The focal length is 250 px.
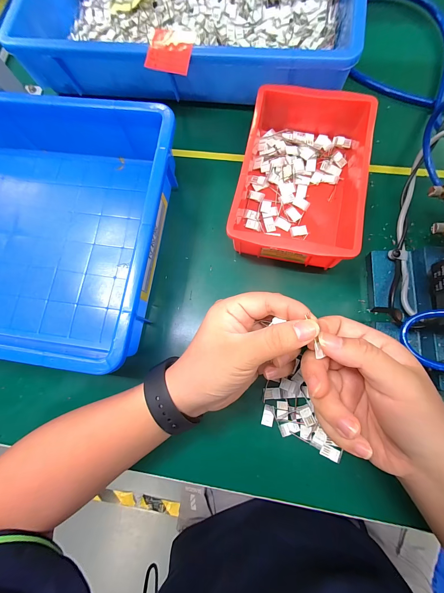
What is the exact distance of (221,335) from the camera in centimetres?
20.0

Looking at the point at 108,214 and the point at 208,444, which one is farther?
the point at 108,214

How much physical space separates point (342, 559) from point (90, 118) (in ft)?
1.898

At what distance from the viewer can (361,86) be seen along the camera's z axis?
347mm

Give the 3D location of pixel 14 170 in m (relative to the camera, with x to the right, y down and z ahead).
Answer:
(-0.291, -0.177, 0.355)

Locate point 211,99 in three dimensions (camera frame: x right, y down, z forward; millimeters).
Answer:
(-15, -268, 344)

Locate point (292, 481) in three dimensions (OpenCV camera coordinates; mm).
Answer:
(72, 189, 258)

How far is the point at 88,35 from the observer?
0.360 meters

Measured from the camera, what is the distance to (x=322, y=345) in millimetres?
185

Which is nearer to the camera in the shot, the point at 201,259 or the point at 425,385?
the point at 425,385

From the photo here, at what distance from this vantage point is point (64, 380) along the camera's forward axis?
0.290 m

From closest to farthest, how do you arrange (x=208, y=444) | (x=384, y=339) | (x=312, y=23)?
(x=384, y=339), (x=208, y=444), (x=312, y=23)

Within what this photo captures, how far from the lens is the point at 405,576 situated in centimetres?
37.0

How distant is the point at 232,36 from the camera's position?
34.8cm

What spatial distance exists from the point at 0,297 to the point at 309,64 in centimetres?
44.9

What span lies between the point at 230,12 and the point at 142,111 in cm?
22.9

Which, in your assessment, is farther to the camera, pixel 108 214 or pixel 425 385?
pixel 108 214

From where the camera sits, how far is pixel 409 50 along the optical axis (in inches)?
14.21

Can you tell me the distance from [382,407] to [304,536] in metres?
0.255

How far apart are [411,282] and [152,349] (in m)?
0.310

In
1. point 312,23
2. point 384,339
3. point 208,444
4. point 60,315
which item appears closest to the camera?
point 384,339

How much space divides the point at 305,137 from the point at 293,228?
12.4cm

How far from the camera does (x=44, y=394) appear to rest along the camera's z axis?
28.9 cm
